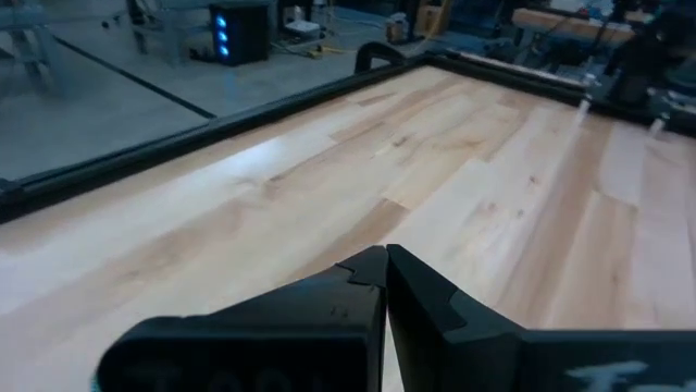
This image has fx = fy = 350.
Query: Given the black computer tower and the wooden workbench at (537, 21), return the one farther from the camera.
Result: The black computer tower.
